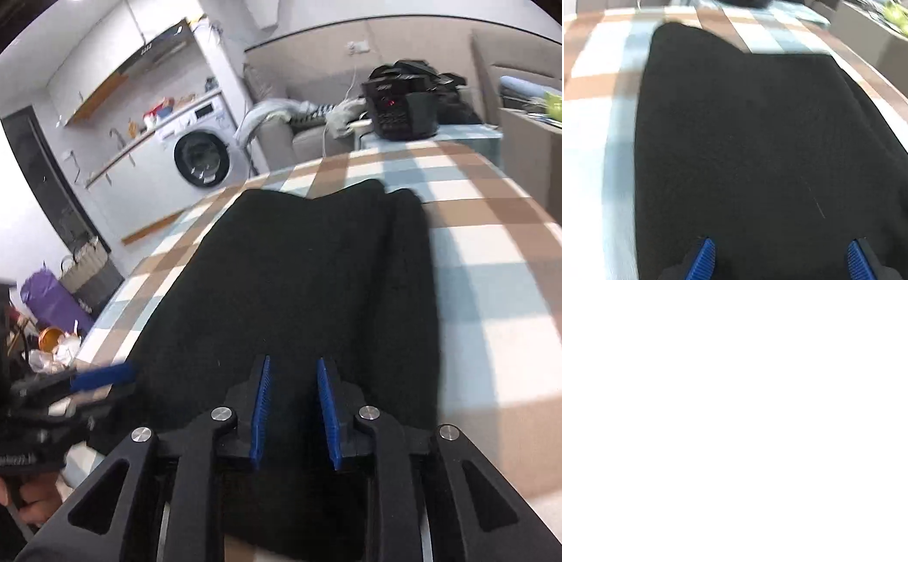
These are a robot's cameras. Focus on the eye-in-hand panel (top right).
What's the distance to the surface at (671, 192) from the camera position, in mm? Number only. 174
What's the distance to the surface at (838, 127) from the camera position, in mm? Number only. 248
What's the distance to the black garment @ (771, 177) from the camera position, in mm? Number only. 196
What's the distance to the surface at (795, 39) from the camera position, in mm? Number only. 547
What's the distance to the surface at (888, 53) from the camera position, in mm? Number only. 811
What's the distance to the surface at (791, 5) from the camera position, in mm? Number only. 1323
